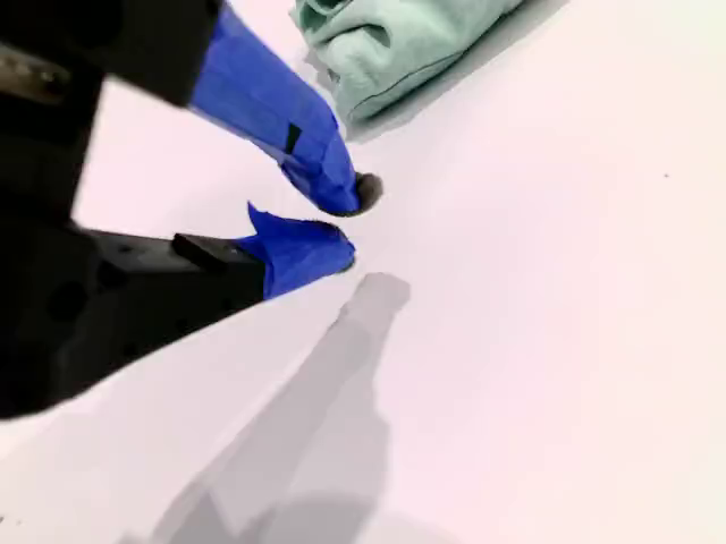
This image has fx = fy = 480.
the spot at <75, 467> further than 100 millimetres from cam yes
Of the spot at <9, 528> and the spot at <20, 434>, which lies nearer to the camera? The spot at <9, 528>.
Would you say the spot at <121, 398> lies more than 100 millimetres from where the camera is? yes
